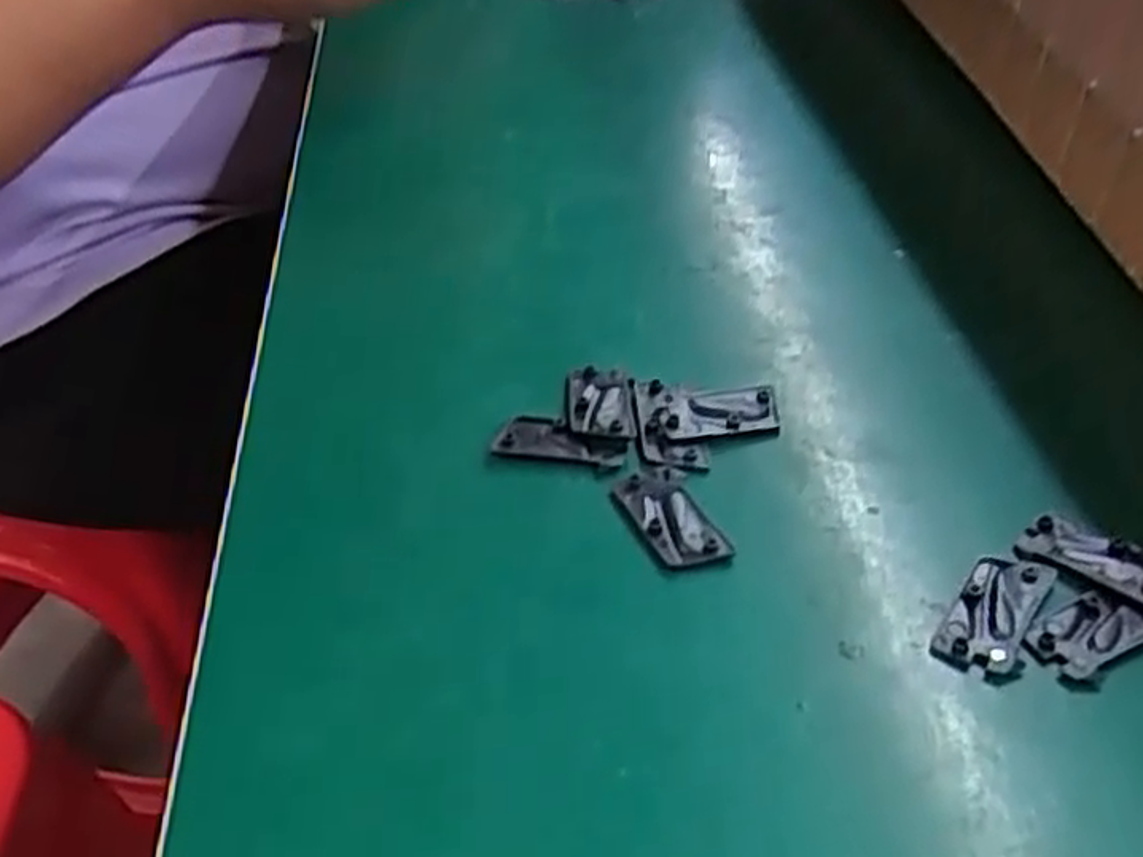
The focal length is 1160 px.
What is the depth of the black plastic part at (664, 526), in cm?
27.7
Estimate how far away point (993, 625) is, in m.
0.252
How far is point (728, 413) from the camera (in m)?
0.304
